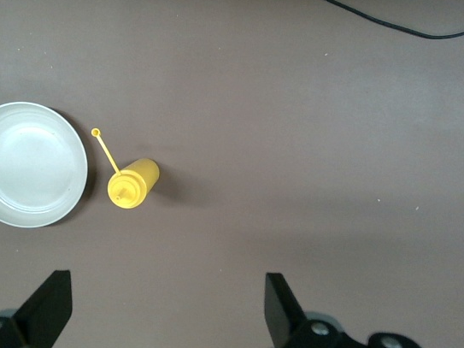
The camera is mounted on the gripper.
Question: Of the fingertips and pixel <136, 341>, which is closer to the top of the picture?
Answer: the fingertips

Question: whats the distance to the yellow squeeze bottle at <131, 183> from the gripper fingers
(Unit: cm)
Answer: 24.2

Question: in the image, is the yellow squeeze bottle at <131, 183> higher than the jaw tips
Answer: yes

